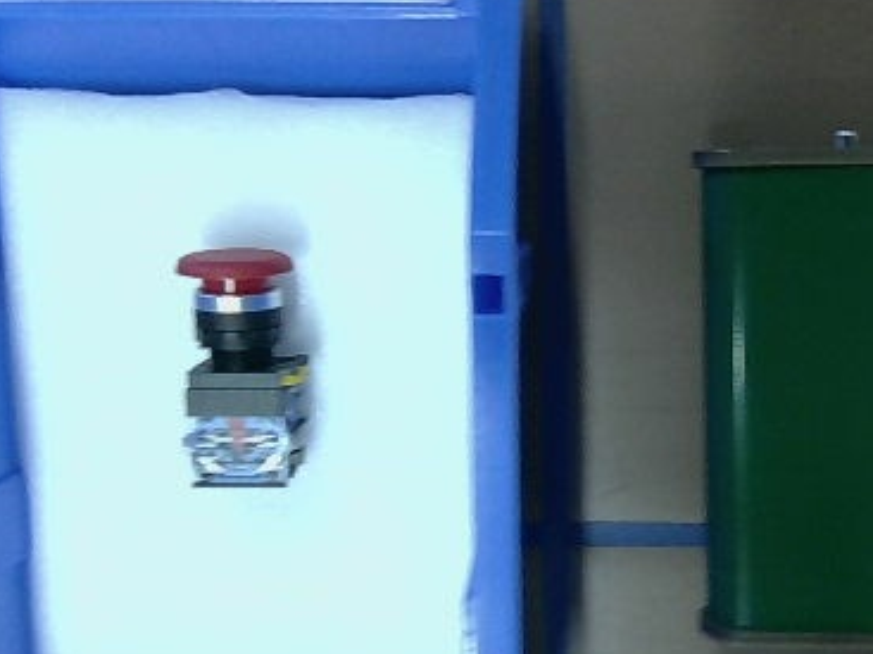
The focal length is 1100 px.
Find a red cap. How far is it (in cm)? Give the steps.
Position in the image: (241, 267)
Opposite edges: (177, 271), (291, 271)
Span in pixels = 291 - 177 = 114 px
Actual span: about 3.9 cm
Distance from the camera = focal length * actual span / span in pixels = 1100 * 3.9 / 114 = 37.6 cm
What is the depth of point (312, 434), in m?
0.390
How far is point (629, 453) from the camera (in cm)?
41.3
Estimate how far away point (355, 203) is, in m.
0.378
